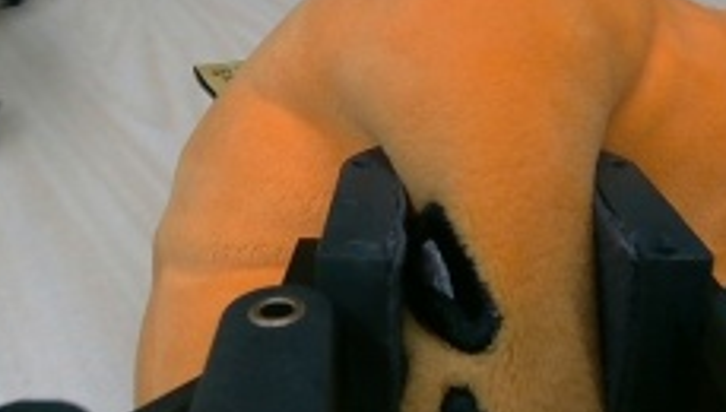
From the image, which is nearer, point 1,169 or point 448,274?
point 448,274

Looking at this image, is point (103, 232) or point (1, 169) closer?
point (103, 232)

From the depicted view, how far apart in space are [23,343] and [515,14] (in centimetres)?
22.1

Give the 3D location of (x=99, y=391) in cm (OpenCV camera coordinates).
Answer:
(-8.4, 5.9, 23.4)

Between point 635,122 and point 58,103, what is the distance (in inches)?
11.10

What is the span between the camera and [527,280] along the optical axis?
8.0 cm

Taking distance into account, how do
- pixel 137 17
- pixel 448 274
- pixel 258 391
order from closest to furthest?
pixel 258 391
pixel 448 274
pixel 137 17

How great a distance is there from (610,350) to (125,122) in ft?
0.869

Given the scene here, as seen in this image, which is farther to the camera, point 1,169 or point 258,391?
point 1,169

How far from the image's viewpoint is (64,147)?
11.80 inches

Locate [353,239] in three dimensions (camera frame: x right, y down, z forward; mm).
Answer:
(-1, 3, 76)

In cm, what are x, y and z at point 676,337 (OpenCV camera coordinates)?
(3.4, 1.4, 7.3)

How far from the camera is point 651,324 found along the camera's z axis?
73mm

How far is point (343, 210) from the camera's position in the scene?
0.270 feet

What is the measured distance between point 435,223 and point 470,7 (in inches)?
1.17

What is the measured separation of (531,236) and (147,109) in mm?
255

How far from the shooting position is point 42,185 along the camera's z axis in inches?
11.41

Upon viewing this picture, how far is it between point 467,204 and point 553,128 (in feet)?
0.048

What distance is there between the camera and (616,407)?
7.8cm

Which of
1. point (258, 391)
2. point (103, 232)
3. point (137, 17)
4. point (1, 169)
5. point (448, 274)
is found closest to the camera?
point (258, 391)

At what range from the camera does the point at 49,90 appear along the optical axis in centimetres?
32.2

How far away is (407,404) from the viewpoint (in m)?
0.081

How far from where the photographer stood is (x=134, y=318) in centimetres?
24.7
